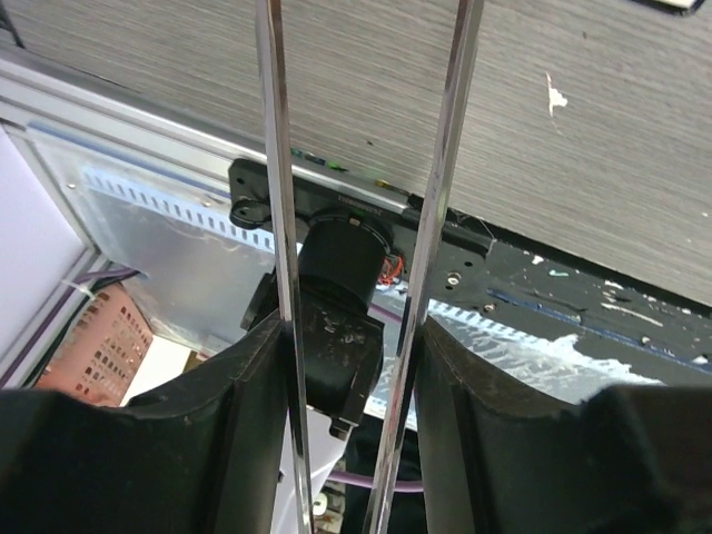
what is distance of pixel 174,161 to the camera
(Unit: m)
0.343
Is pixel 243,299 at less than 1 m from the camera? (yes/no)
yes
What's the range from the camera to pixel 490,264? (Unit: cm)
33.1
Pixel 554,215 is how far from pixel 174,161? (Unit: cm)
28.3
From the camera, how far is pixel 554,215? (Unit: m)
0.272
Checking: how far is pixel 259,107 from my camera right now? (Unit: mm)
271
